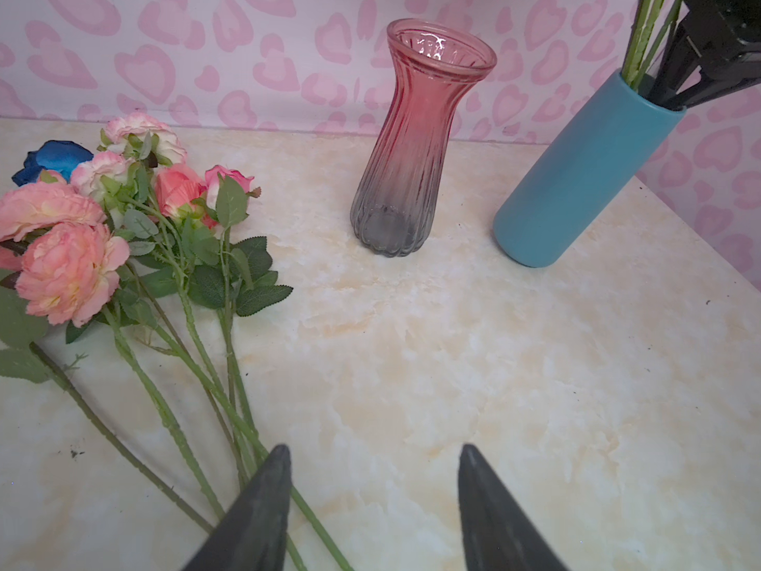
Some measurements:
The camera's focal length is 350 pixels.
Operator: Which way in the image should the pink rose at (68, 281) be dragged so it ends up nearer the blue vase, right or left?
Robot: Right
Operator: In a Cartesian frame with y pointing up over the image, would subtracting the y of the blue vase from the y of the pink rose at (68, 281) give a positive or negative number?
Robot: Negative
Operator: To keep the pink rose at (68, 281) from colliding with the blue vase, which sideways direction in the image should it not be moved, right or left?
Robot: Right
